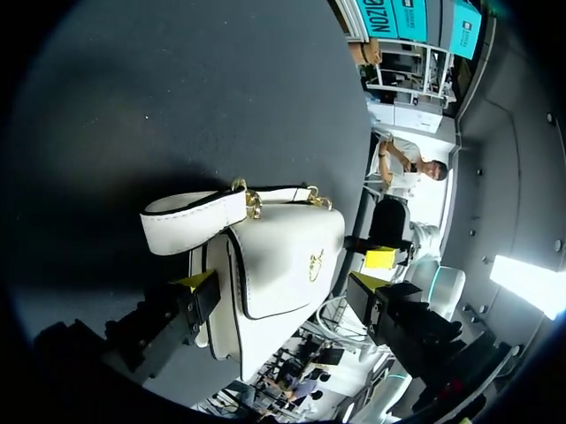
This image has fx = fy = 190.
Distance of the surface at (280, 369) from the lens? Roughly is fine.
I'd estimate 2.3 meters.

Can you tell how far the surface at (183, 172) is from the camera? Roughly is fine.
0.1 meters.

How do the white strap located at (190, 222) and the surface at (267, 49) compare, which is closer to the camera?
The white strap located at (190, 222) sits closer.

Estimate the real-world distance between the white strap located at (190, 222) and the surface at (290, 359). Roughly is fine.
They're about 3.2 meters apart.

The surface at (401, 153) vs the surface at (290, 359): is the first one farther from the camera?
no

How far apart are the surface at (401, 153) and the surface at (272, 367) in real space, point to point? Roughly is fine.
Estimated: 3.7 meters.

